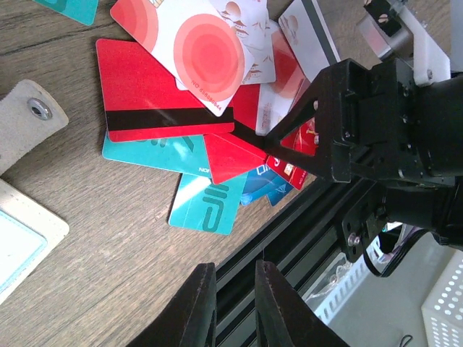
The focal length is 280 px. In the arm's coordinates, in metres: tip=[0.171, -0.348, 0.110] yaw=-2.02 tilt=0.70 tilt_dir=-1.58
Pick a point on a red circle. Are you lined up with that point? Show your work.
Red circle: pixel (206, 54)
Going straight down, the gripper lands at: (136, 212)
Gap right in the picture ≈ 0.048 m
Gap up in the picture ≈ 0.099 m
Picture right, in the arm's axes = (cos(yaw), sin(yaw)) = (cos(-2.02), sin(-2.02)) = (-0.434, -0.901)
Picture up, in the arm's axes = (-sin(yaw), cos(yaw)) = (0.901, -0.434)
Move = gap right × picture right + gap up × picture up = 0.048 × (-0.434, -0.901) + 0.099 × (0.901, -0.434) = (0.068, -0.086) m
Target = tip + move = (0.171, -0.348) + (0.068, -0.086) = (0.239, -0.434) m
Distance to move = √(0.068² + (-0.086)²) = 0.110 m
Lined up (within 0.02 m)? 0.110 ≥ 0.02, so no
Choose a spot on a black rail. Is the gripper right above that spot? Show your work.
Black rail: pixel (289, 238)
Going straight down, the gripper lands at: (136, 212)
Gap right in the picture ≈ 0.143 m
Gap up in the picture ≈ -0.052 m
Picture right, in the arm's axes = (cos(yaw), sin(yaw)) = (cos(-2.02), sin(-2.02)) = (-0.434, -0.901)
Picture up, in the arm's axes = (-sin(yaw), cos(yaw)) = (0.901, -0.434)
Move = gap right × picture right + gap up × picture up = 0.143 × (-0.434, -0.901) + (-0.052) × (0.901, -0.434) = (-0.109, -0.106) m
Target = tip + move = (0.171, -0.348) + (-0.109, -0.106) = (0.062, -0.454) m
Distance to move = √((-0.109)² + (-0.106)²) = 0.152 m
Lined up (within 0.02 m)? 0.152 ≥ 0.02, so no
